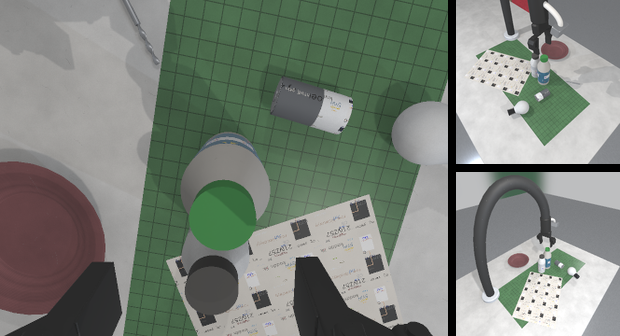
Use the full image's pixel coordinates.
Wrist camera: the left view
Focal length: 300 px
Estimate the sideways and vertical offset of the battery at [311, 106] from the gripper's line of sight. Answer in inches. Reply in plain English.
Answer:
2.9 inches right and 1.6 inches up, then it's aligned.
Please estimate how far the battery at [311, 106] lies ahead of the gripper tips along its pointing axis. Answer in inches. Reply in plain English.
Answer:
Something like 6.3 inches.
What would it take, sideways and vertically, for the arm to point at the drill bit at [140, 30] (inches)? Reply in plain English.
Answer:
I'd say 2.7 inches left and 4.0 inches up.
Operator check: the bulb at [440, 139] left or right of TCP? Reply in plain English.
Answer:
Right, I think.
sideways move needed to align with the plate at [19, 235] (inches)? Reply in plain English.
Answer:
7.7 inches left, roughly.
Distance from the jaw tips to the bulb at [440, 139] along the approach axis (inches)? Reply in plain English.
Answer:
5.4 inches.
